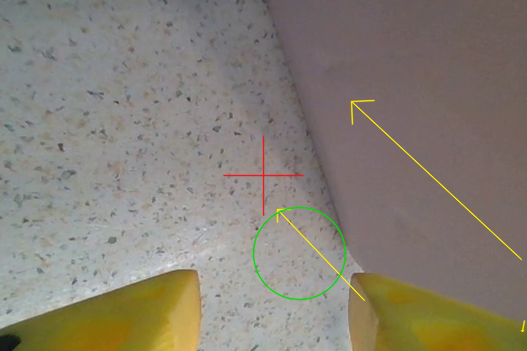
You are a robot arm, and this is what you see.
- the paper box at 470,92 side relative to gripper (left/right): right
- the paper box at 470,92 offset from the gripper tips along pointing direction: 0.056 metres
